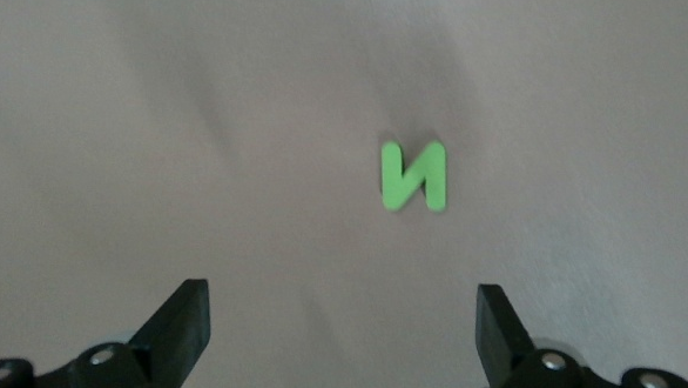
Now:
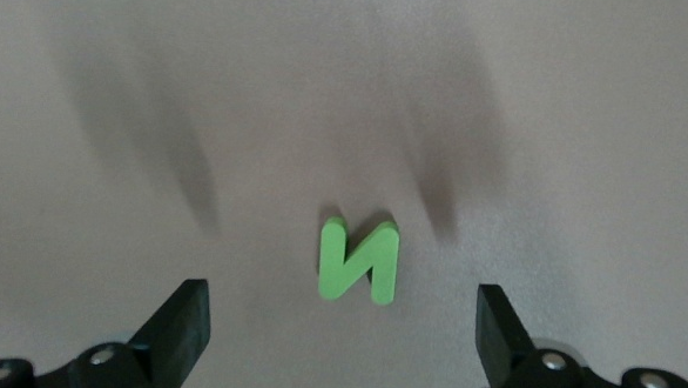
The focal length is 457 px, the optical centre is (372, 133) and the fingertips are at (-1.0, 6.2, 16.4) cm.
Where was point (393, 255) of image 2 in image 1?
[442, 167]
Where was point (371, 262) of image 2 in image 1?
[424, 175]
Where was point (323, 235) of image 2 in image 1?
[383, 156]
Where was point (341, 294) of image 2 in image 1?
[401, 203]
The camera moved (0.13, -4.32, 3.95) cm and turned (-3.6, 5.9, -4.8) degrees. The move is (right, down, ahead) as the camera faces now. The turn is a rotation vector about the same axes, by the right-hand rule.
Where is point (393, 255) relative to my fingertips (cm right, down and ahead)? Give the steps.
In image 1: (442, 167)
Lens distortion: small
Corrected for the turn = (442, 167) rotated by (3.6, -5.9, 4.8) degrees = (392, 142)
Shift in y = 142 - 255 = -113 px
Pixels from centre = 142 - 133 = 9 px
Depth = (focal length * move down - pixels from centre * move ahead) / shift = (457 * (-4.32) - 9 * 3.95) / (-113) = (-1974.24 - 35.55) / (-113) = -2009.79 / (-113) = 17.8 cm
Right of the camera = (x - centre x) * depth / focal length = (393 - 372) * 17.8 / 457 = 0.8 cm
Down from the camera = (y - centre y) * depth / focal length = (255 - 133) * 17.8 / 457 = 4.8 cm
Offset = (right, down, depth) - fingertips = (0.8, 4.8, 17.8) - (-1.0, 6.2, 16.4) = (1.8, -1.4, 1.4) cm
Would closing now pinch that exact spot? no
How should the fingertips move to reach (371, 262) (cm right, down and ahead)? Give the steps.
In image 1: (424, 175)
Lens distortion: small
Corrected for the turn = (424, 175) rotated by (3.6, -5.9, 4.8) degrees = (374, 148)
Shift in y = 148 - 262 = -114 px
Pixels from centre = 148 - 133 = 15 px
Depth = (focal length * move down - pixels from centre * move ahead) / shift = (457 * (-4.32) - 15 * 3.95) / (-114) = (-1974.24 - 59.25) / (-114) = -2033.49 / (-114) = 17.8 cm
Right of the camera = (x - centre x) * depth / focal length = (371 - 372) * 17.8 / 457 = 0.0 cm
Down from the camera = (y - centre y) * depth / focal length = (262 - 133) * 17.8 / 457 = 5.0 cm
Offset = (right, down, depth) - fingertips = (0.0, 5.0, 17.8) - (-1.0, 6.2, 16.4) = (1.0, -1.2, 1.4) cm
Would closing now pinch that exact spot? maybe
